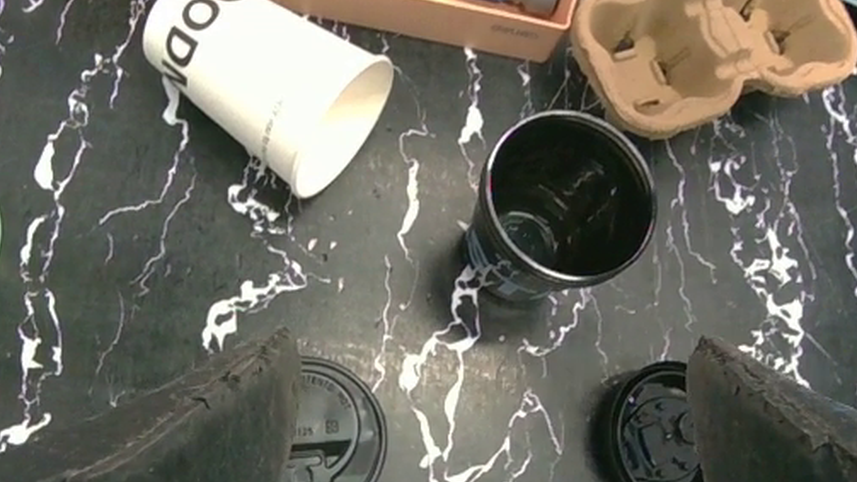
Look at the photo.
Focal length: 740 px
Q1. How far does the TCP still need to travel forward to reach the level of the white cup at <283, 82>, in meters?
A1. approximately 0.217 meters

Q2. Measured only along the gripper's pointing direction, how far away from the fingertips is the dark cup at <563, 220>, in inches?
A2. approximately 8.5 inches

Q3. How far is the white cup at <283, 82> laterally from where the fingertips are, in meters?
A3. left 0.106 meters

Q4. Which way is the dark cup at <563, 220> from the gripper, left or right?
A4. right

